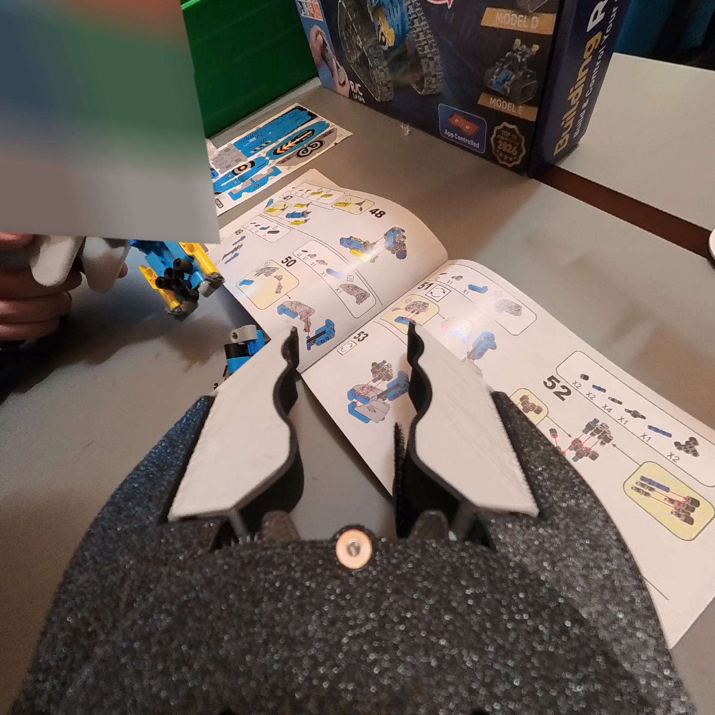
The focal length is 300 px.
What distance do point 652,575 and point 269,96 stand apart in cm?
55.5

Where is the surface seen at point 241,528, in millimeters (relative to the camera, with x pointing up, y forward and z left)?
(-37, 64, 25)

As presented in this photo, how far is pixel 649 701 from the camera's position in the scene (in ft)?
0.13

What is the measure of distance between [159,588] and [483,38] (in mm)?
297

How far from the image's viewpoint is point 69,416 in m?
0.21

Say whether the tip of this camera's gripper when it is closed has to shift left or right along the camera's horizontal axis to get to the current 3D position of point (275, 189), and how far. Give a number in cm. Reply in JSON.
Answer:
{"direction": "left", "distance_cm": 8.1}

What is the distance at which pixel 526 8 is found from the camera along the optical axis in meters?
0.16

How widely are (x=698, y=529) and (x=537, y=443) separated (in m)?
0.11

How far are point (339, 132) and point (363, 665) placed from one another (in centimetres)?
40.1

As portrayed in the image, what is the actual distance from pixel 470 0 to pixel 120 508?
0.30 m

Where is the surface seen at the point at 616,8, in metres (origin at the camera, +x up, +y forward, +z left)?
(0.190, 0.164, -0.141)

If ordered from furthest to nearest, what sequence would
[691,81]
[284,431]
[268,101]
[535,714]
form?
[268,101], [691,81], [284,431], [535,714]

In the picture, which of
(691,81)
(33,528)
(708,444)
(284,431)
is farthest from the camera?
(691,81)

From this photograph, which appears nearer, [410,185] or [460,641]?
[460,641]

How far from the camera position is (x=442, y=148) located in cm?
27.0

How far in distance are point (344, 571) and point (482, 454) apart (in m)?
0.04

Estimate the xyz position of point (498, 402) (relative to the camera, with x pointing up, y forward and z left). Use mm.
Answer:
(-13, 89, -42)

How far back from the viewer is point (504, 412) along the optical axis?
84mm

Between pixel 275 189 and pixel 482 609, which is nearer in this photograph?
pixel 482 609

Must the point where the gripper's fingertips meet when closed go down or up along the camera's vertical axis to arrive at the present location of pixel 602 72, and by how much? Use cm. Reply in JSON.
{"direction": "up", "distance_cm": 16.8}

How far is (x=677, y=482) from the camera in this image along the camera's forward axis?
12.4 cm

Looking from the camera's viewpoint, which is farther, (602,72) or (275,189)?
(275,189)

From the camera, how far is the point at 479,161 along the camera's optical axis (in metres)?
0.25

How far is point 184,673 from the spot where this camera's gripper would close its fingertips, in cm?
12.8

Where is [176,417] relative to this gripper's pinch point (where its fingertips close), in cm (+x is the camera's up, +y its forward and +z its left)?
(-5.4, 4.3, 11.7)

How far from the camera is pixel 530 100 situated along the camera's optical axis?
0.19 metres

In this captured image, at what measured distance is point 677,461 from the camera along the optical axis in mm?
128
